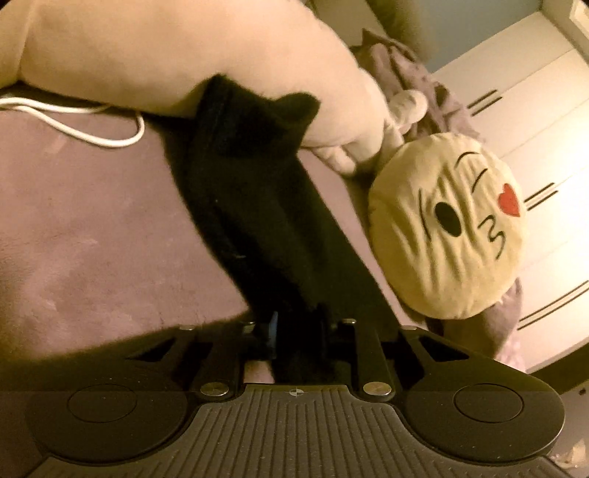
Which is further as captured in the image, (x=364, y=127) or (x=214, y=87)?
(x=364, y=127)

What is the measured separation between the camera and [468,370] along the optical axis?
0.060 m

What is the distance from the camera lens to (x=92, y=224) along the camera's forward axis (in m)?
0.096

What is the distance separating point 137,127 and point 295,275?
12.9 cm

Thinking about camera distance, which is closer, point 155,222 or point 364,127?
point 155,222

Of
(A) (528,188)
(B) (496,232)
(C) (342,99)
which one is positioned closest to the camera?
(C) (342,99)

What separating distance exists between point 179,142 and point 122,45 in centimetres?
8.2

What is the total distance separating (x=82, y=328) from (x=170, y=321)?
41mm

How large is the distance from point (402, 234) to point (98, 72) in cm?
33.1

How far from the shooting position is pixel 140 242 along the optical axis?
0.114 meters

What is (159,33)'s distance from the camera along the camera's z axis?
91 mm

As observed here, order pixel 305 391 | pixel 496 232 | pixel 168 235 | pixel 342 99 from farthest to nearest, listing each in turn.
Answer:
pixel 496 232 → pixel 342 99 → pixel 168 235 → pixel 305 391

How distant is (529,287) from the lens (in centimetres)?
143.7

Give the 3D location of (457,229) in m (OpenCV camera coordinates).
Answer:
(0.208, -0.018, 0.308)

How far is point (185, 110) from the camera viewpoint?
151 millimetres

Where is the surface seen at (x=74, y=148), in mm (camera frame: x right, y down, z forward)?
(-107, -46, 95)

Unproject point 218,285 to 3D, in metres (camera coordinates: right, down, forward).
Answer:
(-0.040, 0.022, 0.139)

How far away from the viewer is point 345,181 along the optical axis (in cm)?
37.2

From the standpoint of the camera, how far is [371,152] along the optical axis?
1.198 ft

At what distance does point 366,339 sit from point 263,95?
165mm

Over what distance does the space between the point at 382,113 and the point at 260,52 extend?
25.9 centimetres

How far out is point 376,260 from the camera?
0.326 metres
